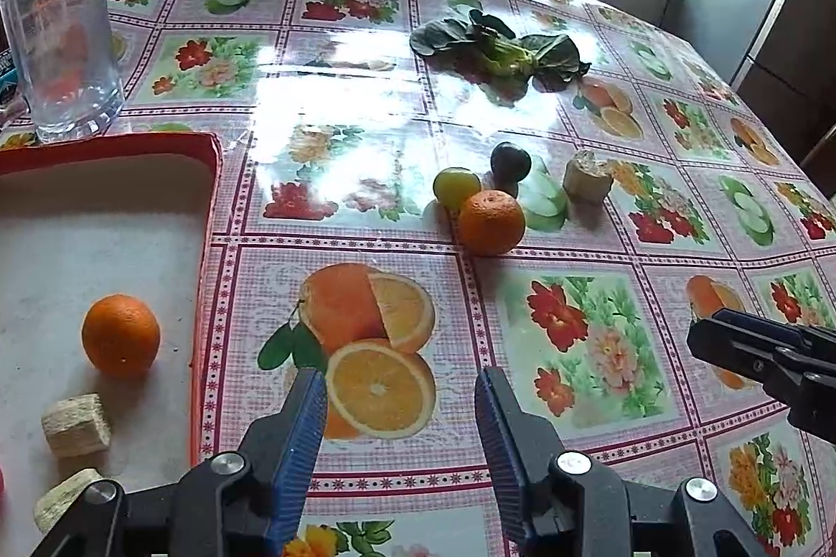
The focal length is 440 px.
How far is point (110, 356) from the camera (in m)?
0.147
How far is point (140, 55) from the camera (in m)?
0.312
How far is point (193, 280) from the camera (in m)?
0.200
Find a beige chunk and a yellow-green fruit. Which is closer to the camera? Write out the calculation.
Beige chunk: at (588, 176), depth ≈ 27.2 cm
Yellow-green fruit: at (456, 186), depth ≈ 24.7 cm
Comparison: 24.7 < 27.2
Closer: yellow-green fruit
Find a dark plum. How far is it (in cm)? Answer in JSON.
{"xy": [509, 162], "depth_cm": 27.4}
